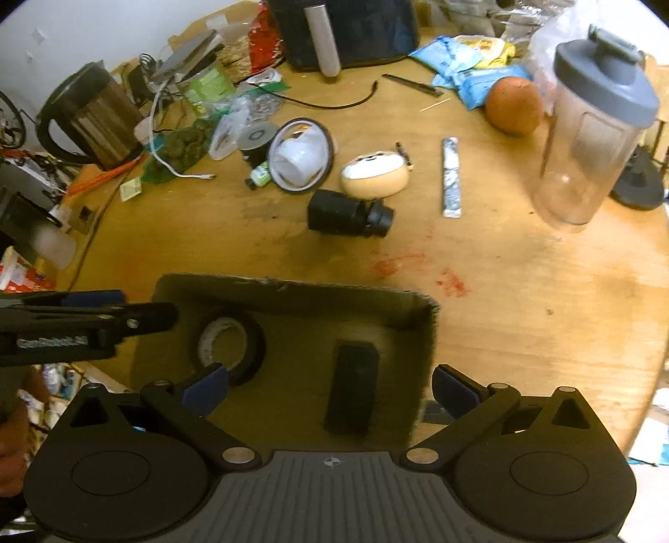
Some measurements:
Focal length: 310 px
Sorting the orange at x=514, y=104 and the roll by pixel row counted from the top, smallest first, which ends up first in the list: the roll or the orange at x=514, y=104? The orange.
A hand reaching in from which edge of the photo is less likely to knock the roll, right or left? Right.
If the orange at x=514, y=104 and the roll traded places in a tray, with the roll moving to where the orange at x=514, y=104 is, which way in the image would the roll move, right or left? Right.
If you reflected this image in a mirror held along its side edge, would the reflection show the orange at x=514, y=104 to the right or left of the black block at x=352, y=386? Left.
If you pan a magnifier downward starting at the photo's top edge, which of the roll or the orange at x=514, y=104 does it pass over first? The orange.
